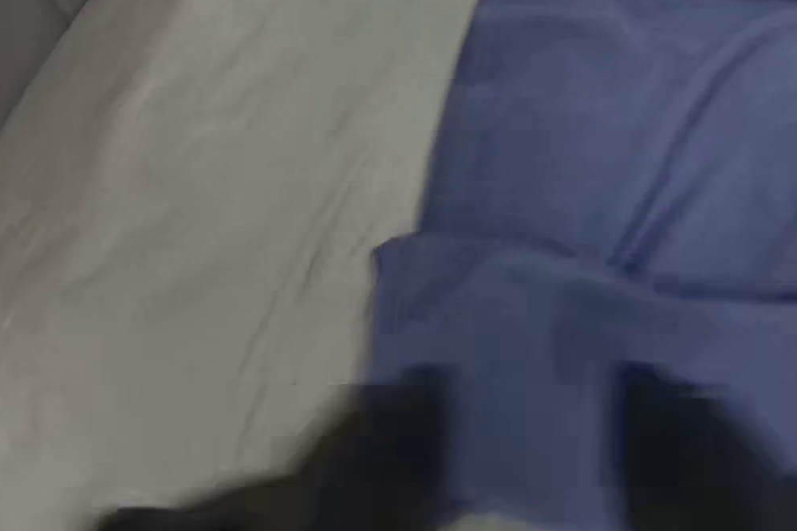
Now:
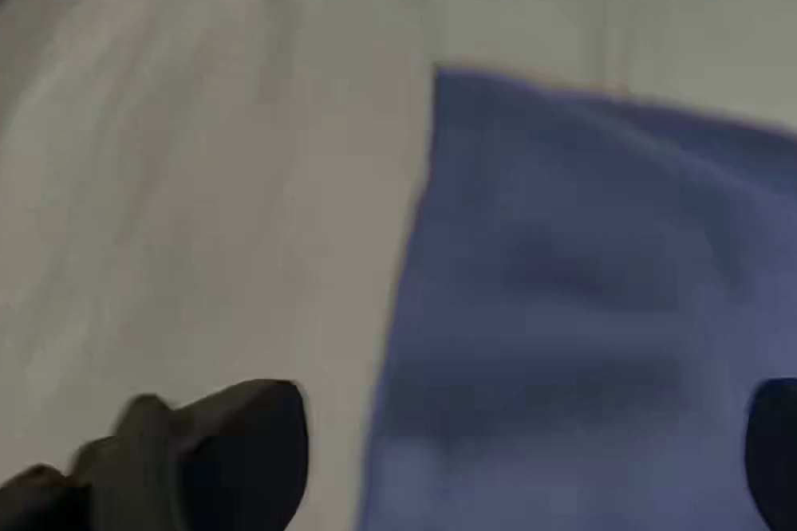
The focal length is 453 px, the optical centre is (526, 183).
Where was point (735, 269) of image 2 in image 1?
[645, 5]
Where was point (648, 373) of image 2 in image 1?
[603, 33]
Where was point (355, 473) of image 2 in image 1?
[460, 69]
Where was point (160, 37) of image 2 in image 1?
out of view
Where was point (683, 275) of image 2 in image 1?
[617, 4]
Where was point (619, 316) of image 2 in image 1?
[587, 14]
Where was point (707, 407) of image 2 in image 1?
[636, 47]
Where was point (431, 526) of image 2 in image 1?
[500, 87]
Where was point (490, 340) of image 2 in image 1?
[526, 20]
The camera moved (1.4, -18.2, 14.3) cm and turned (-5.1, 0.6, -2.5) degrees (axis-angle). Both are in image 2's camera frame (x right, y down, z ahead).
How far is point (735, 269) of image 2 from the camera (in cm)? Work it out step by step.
In image 1: (645, 5)
Lens distortion: too large to triangulate
Depth ~ 15.0 cm
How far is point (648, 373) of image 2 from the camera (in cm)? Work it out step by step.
In image 1: (603, 33)
Lens distortion: too large to triangulate
Depth ~ 13.4 cm
